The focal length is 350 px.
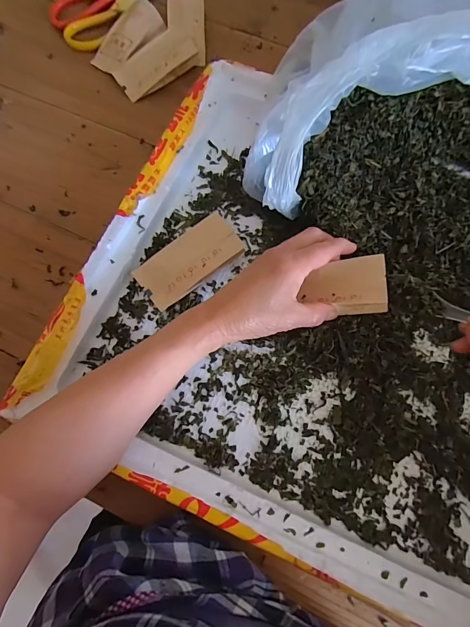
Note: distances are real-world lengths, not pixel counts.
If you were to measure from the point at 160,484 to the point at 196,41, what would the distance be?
0.543 m

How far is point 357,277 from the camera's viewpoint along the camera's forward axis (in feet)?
1.077

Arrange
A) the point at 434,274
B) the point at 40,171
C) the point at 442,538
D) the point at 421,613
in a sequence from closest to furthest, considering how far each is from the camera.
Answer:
the point at 421,613 → the point at 442,538 → the point at 434,274 → the point at 40,171

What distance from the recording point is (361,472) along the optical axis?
12.34 inches

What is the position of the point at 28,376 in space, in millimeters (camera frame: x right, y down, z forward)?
(-183, 56, 315)

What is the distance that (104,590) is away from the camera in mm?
258

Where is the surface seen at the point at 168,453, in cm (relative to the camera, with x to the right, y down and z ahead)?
(-5.8, 12.4, 30.9)

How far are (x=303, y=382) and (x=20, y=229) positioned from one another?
37.4 centimetres

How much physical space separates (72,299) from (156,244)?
0.106 meters

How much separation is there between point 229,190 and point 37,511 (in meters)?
0.342

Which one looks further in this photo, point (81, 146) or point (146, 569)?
point (81, 146)

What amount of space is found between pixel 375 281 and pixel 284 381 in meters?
0.126

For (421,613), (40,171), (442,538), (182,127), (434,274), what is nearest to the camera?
(421,613)

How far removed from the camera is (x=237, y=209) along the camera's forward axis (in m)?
0.398

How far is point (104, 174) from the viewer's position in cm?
44.5

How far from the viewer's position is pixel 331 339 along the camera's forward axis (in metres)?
0.334

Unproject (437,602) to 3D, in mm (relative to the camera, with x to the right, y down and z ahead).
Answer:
(158, 225, 265)

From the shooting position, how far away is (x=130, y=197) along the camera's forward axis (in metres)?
0.370

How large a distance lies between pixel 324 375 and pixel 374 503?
120 millimetres

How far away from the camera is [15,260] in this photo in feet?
1.348

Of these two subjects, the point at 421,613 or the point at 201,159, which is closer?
the point at 421,613

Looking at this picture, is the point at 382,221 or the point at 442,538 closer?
the point at 442,538

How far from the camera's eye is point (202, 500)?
0.948 ft
